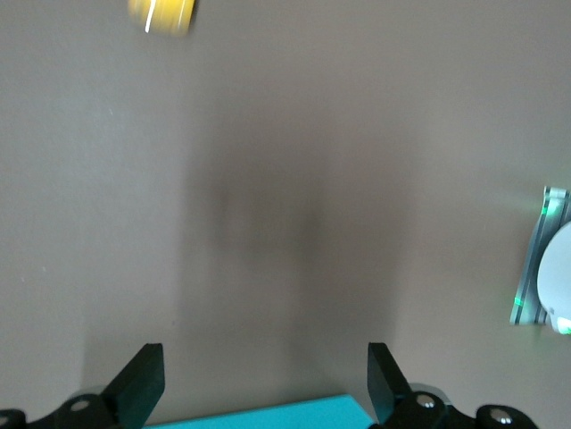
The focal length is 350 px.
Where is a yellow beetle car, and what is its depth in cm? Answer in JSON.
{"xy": [169, 17], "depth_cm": 28.8}
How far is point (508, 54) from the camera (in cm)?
40.4
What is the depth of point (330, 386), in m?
0.410
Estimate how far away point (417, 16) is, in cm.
35.9
